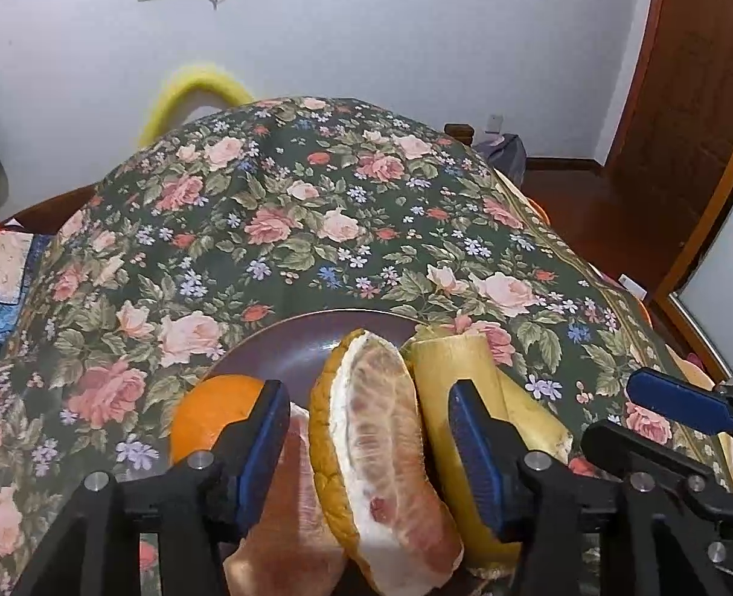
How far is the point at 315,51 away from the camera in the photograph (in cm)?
108.1

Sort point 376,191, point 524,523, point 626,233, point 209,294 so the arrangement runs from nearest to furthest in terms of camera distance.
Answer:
1. point 524,523
2. point 209,294
3. point 376,191
4. point 626,233

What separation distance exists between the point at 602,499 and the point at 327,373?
0.104 m

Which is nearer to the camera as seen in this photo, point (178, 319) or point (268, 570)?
point (268, 570)

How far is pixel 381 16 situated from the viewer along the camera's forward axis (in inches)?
41.15

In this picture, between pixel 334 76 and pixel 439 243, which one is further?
pixel 334 76

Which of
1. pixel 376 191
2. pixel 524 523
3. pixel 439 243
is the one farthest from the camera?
pixel 376 191

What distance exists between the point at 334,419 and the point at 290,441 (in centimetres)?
2.4

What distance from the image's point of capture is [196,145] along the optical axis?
0.425 metres

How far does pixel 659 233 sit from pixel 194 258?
2.089m

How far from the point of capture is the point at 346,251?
334 mm

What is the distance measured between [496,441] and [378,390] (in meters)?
0.066

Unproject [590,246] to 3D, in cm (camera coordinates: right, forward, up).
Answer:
(97.7, 140.3, 22.6)

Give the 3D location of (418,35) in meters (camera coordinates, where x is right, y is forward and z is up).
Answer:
(0.193, 1.134, 0.988)

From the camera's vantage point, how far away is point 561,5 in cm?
110.6

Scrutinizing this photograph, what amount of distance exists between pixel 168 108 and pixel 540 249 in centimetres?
123.6

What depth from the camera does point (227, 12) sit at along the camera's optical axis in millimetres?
877

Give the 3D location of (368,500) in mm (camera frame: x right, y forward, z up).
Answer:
(1, 112, -69)

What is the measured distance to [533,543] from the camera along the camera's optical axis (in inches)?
2.00

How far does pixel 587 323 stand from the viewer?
0.271 m

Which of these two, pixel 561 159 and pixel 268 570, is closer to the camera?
pixel 268 570

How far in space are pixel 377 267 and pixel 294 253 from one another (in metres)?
0.074

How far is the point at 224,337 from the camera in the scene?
25.5 centimetres
